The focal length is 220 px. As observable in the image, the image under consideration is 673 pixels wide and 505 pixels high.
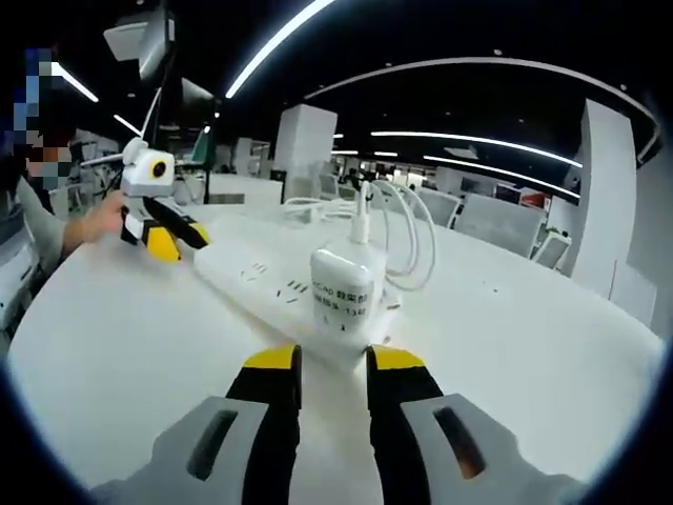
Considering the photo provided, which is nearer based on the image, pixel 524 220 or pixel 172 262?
pixel 172 262

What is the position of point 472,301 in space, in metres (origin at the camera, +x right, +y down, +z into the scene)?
(0.185, 0.067, 0.253)

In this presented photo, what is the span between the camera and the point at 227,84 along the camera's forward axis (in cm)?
318.0

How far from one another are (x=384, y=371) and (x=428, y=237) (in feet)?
1.82

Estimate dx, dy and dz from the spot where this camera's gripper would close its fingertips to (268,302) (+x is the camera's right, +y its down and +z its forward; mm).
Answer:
(-61, -17, 29)

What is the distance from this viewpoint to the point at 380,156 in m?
4.97

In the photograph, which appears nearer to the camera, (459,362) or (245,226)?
(459,362)

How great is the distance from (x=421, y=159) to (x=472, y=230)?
14.539 ft

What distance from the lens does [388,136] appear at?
4.71 metres

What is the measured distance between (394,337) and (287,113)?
213.23 inches

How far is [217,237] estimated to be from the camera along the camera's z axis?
1.125 feet

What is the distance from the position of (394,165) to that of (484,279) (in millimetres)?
5129

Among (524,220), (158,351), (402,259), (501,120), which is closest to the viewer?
(158,351)

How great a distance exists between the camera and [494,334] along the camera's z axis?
18.5 centimetres

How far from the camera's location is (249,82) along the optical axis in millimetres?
3339

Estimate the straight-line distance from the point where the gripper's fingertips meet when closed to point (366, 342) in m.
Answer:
0.01

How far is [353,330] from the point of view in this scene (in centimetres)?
12.9

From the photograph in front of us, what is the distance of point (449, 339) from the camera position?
0.17 m

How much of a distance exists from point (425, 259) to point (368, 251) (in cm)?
28.9

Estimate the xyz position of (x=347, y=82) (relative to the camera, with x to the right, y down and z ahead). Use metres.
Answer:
(0.214, -2.933, 3.056)

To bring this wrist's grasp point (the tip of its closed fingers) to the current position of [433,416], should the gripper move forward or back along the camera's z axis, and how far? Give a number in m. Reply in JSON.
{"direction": "back", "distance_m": 0.077}

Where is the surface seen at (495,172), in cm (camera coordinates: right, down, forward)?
(361.6, -178.6, 382.3)

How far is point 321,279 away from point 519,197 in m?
4.86

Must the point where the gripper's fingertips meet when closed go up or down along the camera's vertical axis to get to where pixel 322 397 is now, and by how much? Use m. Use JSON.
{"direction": "down", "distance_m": 0.032}

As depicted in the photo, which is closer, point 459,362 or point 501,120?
point 459,362

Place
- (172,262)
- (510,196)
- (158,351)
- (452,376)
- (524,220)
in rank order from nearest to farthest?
(158,351), (452,376), (172,262), (524,220), (510,196)

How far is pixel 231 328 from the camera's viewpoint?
6.02 inches
